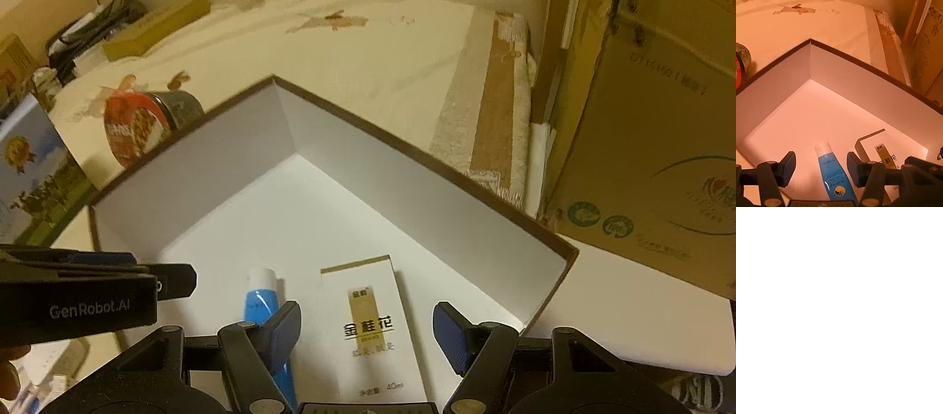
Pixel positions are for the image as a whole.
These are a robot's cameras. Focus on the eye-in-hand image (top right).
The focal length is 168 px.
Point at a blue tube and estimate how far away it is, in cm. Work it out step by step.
Pixel: (835, 173)
Opposite edges: (822, 181), (845, 171)
Span in the image = √((845 − 822)² + (181 − 171)²) = 25 px
True span ≈ 4.1 cm
Depth = focal length × true span ÷ span in the image = 168 × 4.1 ÷ 25 = 27.6 cm
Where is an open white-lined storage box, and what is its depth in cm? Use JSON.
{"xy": [871, 89], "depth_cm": 31.7}
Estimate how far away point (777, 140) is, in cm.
32.2
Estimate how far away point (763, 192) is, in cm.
6.7
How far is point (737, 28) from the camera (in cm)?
57.4
